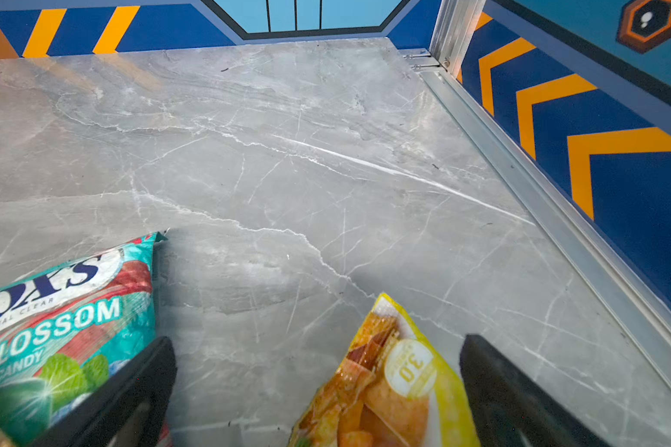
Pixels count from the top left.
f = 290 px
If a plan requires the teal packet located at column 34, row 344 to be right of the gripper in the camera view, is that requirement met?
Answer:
No.
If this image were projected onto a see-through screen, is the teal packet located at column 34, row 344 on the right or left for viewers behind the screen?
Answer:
Right.
